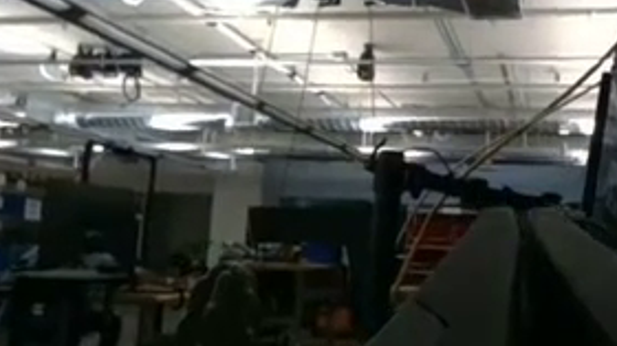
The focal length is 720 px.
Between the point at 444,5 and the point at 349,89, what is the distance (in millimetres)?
1971

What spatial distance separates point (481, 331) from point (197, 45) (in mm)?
5641

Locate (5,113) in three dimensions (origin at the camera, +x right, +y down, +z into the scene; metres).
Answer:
(-2.317, -0.486, 6.162)

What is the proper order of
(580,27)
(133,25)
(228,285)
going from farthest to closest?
(133,25) → (580,27) → (228,285)

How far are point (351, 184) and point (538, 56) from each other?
71.26 inches

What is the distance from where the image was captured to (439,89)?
565.3 cm

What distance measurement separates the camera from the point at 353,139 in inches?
228.66

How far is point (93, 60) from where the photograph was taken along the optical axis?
5.826m

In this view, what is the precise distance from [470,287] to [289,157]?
583.2 centimetres

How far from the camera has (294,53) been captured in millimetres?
5581

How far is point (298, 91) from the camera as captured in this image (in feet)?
19.304

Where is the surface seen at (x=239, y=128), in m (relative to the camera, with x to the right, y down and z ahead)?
(-0.523, -0.360, 5.945)

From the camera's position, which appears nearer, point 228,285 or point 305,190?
point 228,285

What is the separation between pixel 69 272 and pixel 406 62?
2684 millimetres

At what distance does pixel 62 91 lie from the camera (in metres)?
6.079

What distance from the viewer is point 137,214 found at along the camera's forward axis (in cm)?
519.7

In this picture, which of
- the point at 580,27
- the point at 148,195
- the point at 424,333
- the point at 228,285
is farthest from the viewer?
the point at 148,195

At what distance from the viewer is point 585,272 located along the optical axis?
78mm

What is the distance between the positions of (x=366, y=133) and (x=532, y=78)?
1.399 metres

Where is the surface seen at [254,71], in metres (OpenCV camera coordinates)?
(-0.405, -0.816, 5.877)

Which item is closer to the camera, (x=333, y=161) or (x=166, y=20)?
(x=166, y=20)

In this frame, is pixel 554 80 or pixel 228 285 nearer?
pixel 228 285

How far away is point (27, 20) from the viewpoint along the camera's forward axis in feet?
17.881
